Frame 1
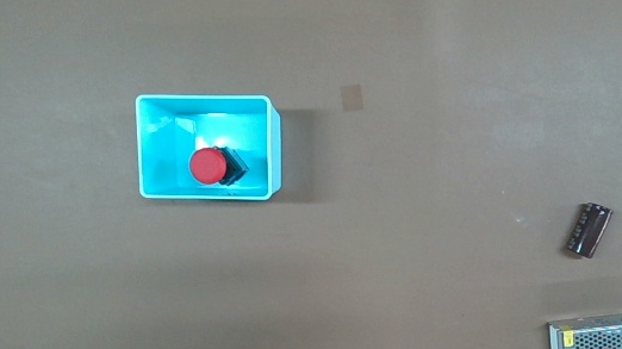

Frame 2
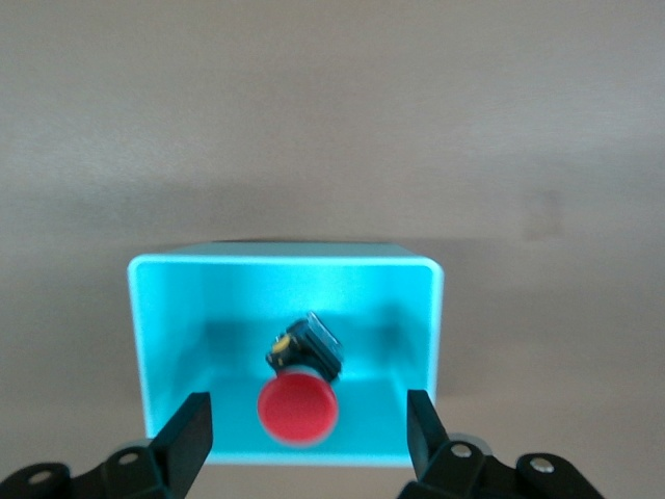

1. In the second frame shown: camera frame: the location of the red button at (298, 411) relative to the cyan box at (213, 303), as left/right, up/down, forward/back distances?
62 millimeters to the right, then 41 millimeters down, then 72 millimeters back
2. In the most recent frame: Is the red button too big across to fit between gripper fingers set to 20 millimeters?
yes
